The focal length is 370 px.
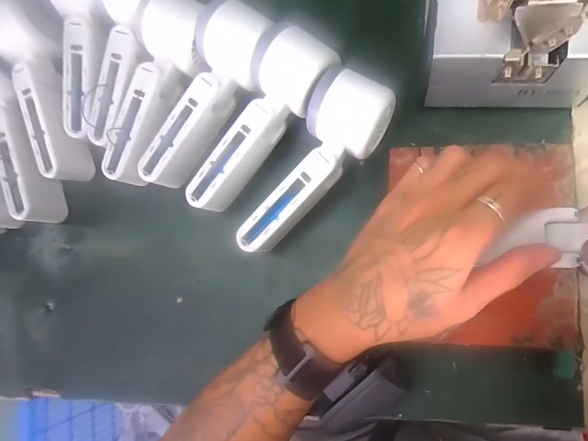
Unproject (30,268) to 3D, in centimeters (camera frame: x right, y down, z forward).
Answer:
(-24.3, 4.6, 38.2)

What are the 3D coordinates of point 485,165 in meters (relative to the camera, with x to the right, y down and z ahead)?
(0.119, -0.034, 0.220)

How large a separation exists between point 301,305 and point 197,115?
181 mm

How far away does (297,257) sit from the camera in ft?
1.06

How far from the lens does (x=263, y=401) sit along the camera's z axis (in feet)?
0.81

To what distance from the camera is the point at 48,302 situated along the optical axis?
1.245 ft

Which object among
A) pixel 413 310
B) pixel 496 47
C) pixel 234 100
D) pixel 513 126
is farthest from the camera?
pixel 234 100

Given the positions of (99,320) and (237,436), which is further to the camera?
(99,320)

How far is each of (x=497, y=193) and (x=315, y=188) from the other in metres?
0.14

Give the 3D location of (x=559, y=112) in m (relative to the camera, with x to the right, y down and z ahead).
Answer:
(0.218, -0.089, 0.285)

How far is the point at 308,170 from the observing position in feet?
0.96

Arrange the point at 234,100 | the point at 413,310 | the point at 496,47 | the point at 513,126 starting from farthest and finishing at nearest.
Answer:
the point at 234,100
the point at 513,126
the point at 496,47
the point at 413,310

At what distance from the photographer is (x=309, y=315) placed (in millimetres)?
245

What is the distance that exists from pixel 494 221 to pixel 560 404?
0.585 ft

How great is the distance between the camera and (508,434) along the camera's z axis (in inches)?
14.70

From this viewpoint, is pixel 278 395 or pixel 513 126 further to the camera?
pixel 513 126

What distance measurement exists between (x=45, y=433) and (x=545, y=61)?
941 millimetres

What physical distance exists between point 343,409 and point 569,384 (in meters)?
0.17

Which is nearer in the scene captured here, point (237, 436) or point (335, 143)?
point (237, 436)

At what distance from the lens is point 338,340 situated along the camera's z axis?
0.23 m

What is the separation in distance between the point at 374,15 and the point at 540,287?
0.27m

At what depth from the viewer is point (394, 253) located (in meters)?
0.22

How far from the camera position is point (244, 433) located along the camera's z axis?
252 millimetres
